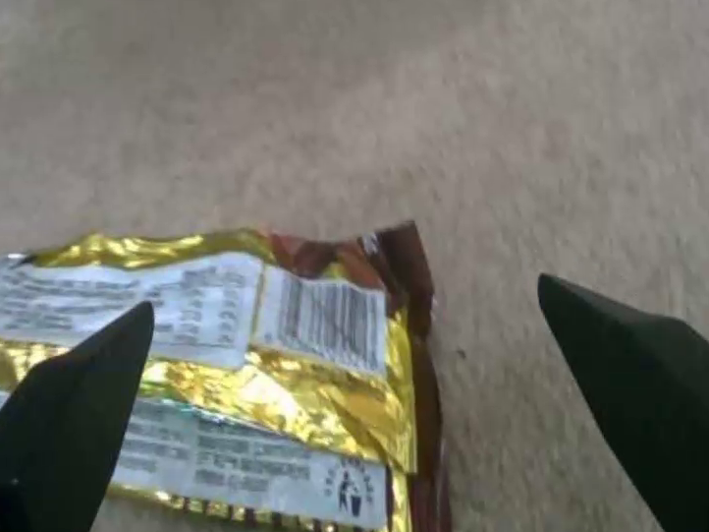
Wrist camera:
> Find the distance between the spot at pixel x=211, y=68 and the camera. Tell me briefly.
The depth is 201mm.
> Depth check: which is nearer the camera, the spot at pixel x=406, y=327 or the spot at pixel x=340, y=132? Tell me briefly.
That's the spot at pixel x=406, y=327.
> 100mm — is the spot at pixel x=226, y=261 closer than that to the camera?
No
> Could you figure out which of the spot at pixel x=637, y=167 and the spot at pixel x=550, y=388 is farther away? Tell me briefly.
The spot at pixel x=637, y=167 lies farther out.
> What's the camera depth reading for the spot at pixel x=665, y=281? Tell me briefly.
Its depth is about 162mm.
